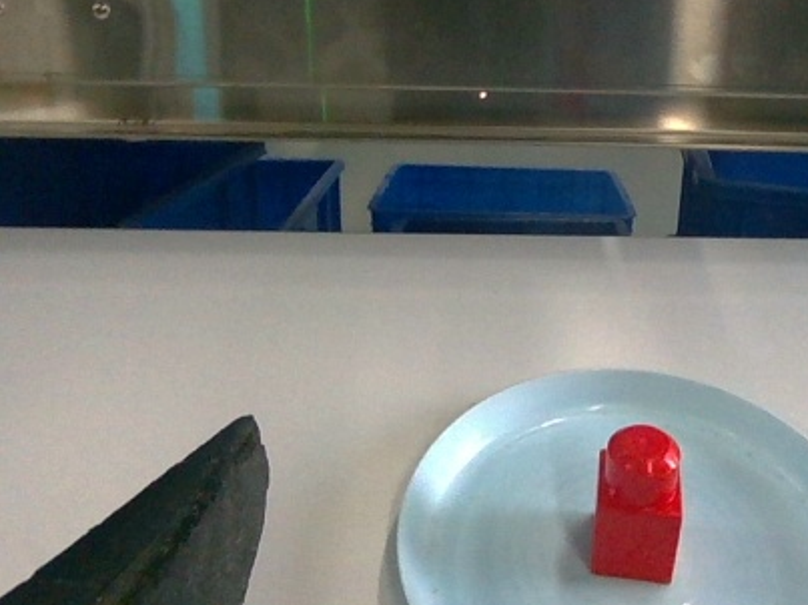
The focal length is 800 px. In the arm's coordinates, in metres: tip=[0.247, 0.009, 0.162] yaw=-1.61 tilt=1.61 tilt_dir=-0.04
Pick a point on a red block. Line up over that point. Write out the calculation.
Red block: at (638, 503)
Going straight down, the gripper lands: below the picture
Error right in the picture ≈ 0.034 m
Error up in the picture ≈ 0.137 m
Picture right, in the arm's axes = (cos(yaw), sin(yaw)) = (cos(-1.61), sin(-1.61)) = (-0.039, -0.999)
Picture up, in the arm's axes = (-sin(yaw), cos(yaw)) = (0.999, -0.039)
Move = error right * picture right + error up * picture up = 0.034 * (-0.039, -0.999) + 0.137 * (0.999, -0.039) = (0.136, -0.039) m
New position = tip + move = (0.247, 0.009) + (0.136, -0.039) = (0.383, -0.030) m
Length of the move = sqrt(0.136^2 + (-0.039)^2) = 0.141 m
Lined up to begin with (within 0.02 m)? 0.141 >= 0.02, so no
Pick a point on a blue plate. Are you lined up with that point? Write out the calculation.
Blue plate: at (772, 573)
Going straight down, the gripper lands: below the picture
Error right in the picture ≈ 0.088 m
Error up in the picture ≈ 0.138 m
Picture right, in the arm's axes = (cos(yaw), sin(yaw)) = (cos(-1.61), sin(-1.61)) = (-0.039, -0.999)
Picture up, in the arm's axes = (-sin(yaw), cos(yaw)) = (0.999, -0.039)
Move = error right * picture right + error up * picture up = 0.088 * (-0.039, -0.999) + 0.138 * (0.999, -0.039) = (0.134, -0.093) m
New position = tip + move = (0.247, 0.009) + (0.134, -0.093) = (0.381, -0.084) m
Length of the move = sqrt(0.134^2 + (-0.093)^2) = 0.163 m
Lined up (within 0.02 m)? 0.163 >= 0.02, so no
